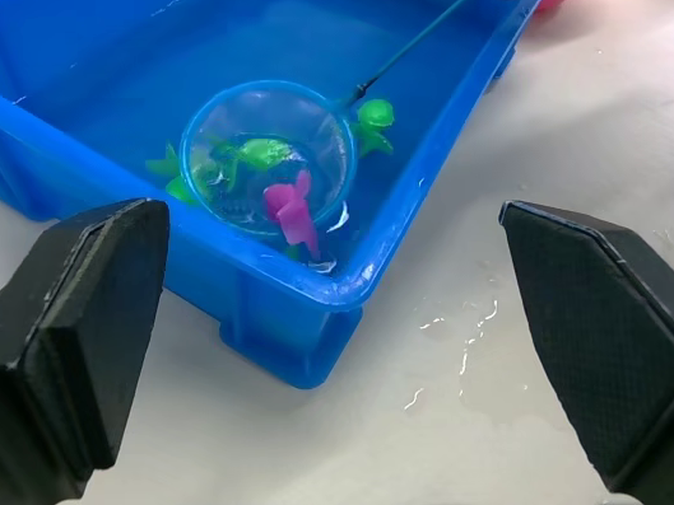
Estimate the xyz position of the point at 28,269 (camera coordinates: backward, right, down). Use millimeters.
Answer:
(-62, -40, 2)

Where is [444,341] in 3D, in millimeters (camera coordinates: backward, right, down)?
(-240, 50, 42)

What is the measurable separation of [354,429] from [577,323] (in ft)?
0.495

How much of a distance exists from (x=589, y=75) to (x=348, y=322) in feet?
0.998

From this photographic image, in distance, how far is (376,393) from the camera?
0.221m

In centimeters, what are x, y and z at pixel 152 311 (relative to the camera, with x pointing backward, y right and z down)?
(-8.6, -3.2, 1.0)

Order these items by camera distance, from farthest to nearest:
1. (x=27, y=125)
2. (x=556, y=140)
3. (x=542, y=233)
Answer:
(x=556, y=140) → (x=27, y=125) → (x=542, y=233)

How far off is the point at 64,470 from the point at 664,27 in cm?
54.9

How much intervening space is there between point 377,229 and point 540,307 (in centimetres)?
8.2

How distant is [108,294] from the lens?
0.064 meters

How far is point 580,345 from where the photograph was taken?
7.7 centimetres

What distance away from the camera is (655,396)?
0.064 meters

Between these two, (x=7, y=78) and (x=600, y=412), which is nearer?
(x=600, y=412)

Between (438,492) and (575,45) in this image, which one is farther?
(575,45)

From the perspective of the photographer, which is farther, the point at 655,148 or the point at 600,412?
the point at 655,148

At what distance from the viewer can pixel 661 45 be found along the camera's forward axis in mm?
429

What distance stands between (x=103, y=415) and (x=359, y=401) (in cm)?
16.5

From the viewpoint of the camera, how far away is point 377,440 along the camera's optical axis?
0.210 metres

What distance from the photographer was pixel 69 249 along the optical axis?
6.5 centimetres

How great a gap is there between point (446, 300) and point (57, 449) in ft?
0.692

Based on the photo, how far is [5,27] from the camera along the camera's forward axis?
7.59 inches

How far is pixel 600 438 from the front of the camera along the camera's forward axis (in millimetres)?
74

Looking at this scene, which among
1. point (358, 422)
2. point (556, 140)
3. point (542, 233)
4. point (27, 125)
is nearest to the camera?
point (542, 233)
